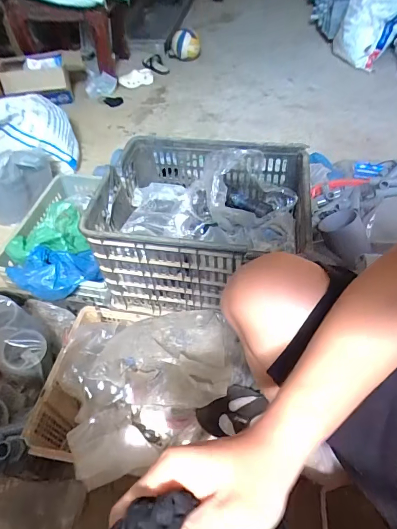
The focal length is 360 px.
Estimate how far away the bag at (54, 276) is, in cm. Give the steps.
Edge pixels: (6, 274), (101, 274)
Physical span ≈ 26.0 cm
Span in pixels = 101 − 6 = 95 px
Distance = focal length × physical span ÷ span in pixels = 360 × 26.0 ÷ 95 = 98.5 cm
